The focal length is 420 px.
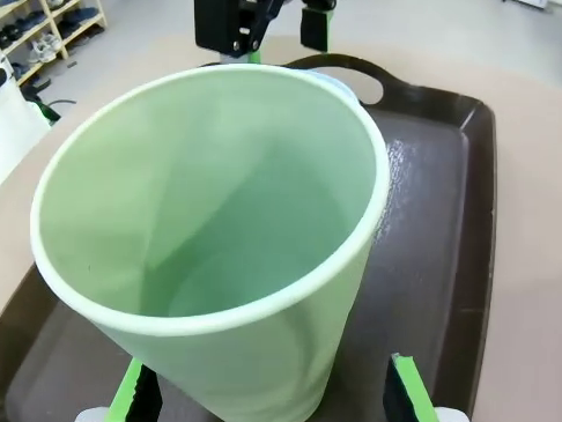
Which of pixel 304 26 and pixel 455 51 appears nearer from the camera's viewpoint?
pixel 304 26

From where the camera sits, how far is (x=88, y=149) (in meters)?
0.106

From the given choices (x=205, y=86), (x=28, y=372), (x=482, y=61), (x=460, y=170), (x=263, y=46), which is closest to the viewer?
(x=205, y=86)

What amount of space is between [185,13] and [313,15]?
2.920 metres

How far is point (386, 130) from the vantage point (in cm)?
35.2

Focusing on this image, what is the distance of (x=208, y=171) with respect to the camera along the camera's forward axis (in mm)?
134

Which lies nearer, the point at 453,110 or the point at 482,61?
the point at 453,110

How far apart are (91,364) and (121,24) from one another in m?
3.253

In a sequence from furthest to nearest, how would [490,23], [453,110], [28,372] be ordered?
1. [490,23]
2. [453,110]
3. [28,372]

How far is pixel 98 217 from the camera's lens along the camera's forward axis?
109mm

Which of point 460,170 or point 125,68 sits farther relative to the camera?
point 125,68

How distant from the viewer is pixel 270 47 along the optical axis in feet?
1.579

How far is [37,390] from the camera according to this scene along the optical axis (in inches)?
8.65

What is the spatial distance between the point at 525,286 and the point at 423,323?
0.268 ft

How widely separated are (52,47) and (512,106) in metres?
2.966

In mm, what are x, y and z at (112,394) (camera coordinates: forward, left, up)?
(216, 99, -107)

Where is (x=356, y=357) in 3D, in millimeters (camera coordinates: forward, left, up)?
(222, -43, -81)

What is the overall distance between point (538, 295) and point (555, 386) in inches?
2.52

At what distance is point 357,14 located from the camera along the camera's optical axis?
252.9 cm

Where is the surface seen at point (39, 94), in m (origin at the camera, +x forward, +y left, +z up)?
(2.320, 1.530, 0.780)

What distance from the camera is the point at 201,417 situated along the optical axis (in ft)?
0.671

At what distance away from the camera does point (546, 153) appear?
1.070 feet
